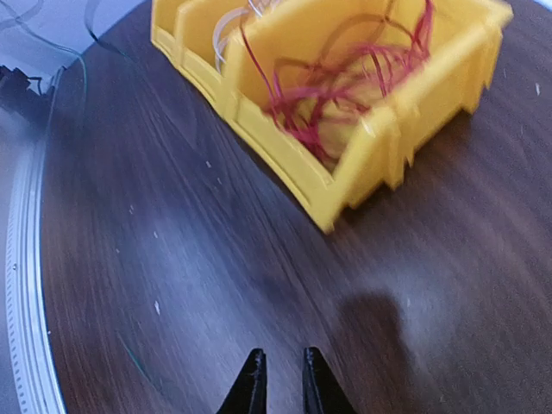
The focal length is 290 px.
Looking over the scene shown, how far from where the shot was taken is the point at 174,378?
0.585 feet

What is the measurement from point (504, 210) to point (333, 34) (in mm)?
175

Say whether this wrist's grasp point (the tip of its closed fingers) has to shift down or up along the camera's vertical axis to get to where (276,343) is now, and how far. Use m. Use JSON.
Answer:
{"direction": "down", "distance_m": 0.032}

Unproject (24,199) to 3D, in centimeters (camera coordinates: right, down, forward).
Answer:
(-44.6, -0.9, 37.5)

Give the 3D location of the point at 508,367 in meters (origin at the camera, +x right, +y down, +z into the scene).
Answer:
(0.132, 0.094, 0.114)

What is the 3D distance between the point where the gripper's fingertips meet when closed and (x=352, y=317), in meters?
0.080

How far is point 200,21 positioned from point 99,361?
336 mm

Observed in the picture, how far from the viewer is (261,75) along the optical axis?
19.0 cm

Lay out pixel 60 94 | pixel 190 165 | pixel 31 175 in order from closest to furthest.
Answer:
pixel 190 165 < pixel 31 175 < pixel 60 94

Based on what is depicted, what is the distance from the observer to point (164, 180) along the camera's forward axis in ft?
0.835

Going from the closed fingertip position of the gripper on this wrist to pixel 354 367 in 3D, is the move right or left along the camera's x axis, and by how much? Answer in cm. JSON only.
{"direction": "right", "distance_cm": 4.1}

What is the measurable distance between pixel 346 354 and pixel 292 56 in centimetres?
20.1

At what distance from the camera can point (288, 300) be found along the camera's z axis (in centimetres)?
17.7

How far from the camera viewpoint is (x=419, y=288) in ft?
0.503

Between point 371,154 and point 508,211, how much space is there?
112 mm

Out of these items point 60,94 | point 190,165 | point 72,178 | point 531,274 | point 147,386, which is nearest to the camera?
point 531,274

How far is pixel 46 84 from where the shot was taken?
60.9 cm

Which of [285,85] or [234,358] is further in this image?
[285,85]

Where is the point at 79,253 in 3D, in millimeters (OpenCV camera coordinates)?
(-217, 52, 263)

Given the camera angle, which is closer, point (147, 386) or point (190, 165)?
point (147, 386)

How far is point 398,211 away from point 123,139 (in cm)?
30.5

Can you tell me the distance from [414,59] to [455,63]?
9.5 centimetres

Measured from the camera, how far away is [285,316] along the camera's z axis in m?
0.173

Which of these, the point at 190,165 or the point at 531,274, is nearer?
the point at 531,274

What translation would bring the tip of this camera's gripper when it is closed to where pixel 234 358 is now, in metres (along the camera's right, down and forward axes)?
(-0.032, 0.046, 0.080)

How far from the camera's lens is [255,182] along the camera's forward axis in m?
0.219

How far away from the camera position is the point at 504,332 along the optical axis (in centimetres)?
12.4
